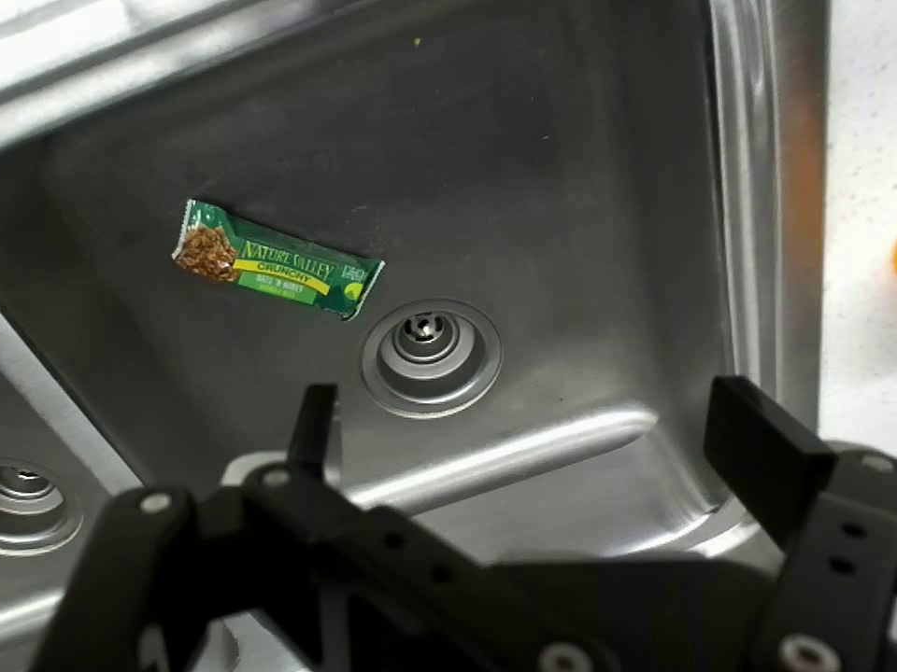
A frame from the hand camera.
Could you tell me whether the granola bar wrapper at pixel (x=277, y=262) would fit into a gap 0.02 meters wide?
no
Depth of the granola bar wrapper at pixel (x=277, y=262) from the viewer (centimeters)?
45.3 centimeters
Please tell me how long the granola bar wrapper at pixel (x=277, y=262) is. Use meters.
0.130 meters
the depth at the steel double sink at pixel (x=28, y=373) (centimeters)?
35.6 centimeters
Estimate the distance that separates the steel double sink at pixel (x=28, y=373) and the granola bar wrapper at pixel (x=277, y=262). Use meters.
0.164 meters
